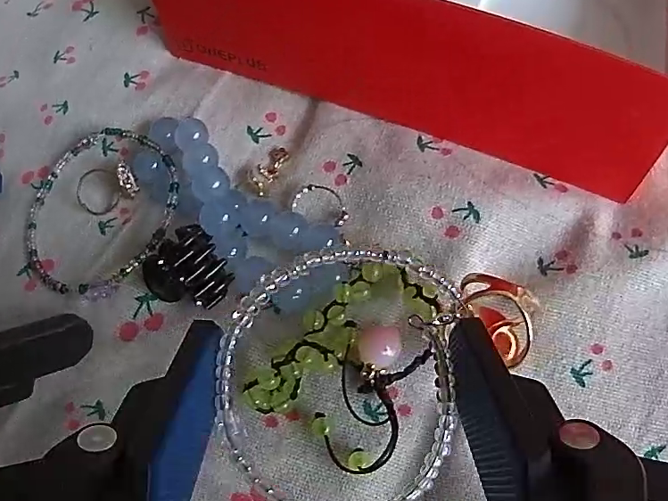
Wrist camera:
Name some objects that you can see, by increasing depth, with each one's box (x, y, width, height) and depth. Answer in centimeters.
orange ring: [460, 274, 79, 95]; 13.7 cm
blue bead bracelet: [131, 117, 211, 196]; 16.1 cm

